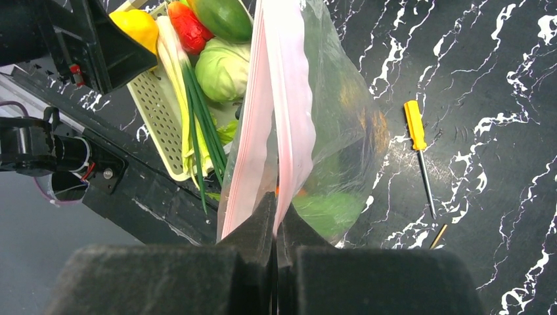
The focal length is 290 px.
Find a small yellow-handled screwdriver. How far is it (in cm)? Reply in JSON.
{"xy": [410, 105], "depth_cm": 38.9}
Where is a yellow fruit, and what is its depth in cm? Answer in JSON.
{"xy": [134, 21], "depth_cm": 40.8}
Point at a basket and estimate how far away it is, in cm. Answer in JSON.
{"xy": [152, 91], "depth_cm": 46.8}
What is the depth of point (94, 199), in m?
0.526
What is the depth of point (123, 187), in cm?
51.4
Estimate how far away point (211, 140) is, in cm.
36.8
